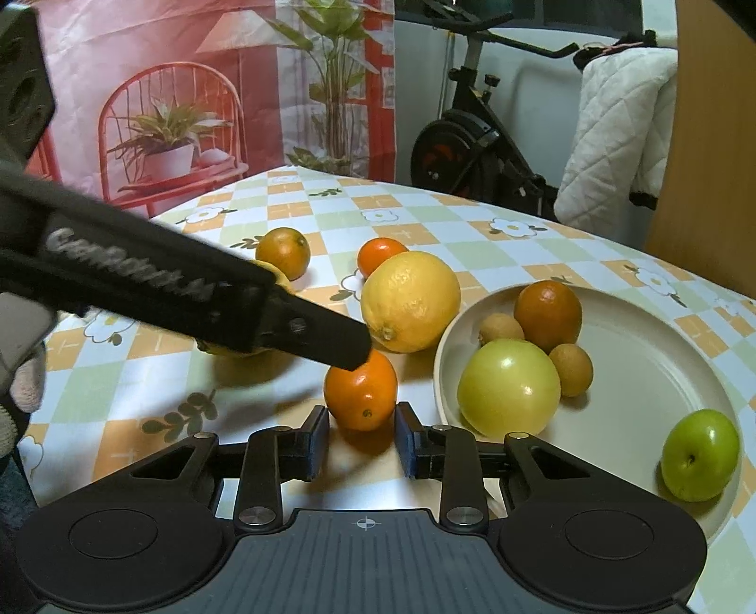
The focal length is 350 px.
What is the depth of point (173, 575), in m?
0.038
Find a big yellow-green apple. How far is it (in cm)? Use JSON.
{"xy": [508, 388], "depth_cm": 13.5}
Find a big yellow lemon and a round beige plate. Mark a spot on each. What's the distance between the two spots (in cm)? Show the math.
Big yellow lemon: at (410, 300), depth ≈ 18.3 cm
Round beige plate: at (652, 359), depth ≈ 18.3 cm
Gap in the image plane ≈ 17.8 cm
Depth gap = 18.3 − 18.3 = 0.0 cm
Straight-line distance = √(gap in the image plane² + depth gap²) = √(17.8² + 0.0²) = 17.8 cm
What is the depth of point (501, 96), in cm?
114.9
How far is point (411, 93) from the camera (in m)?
1.316
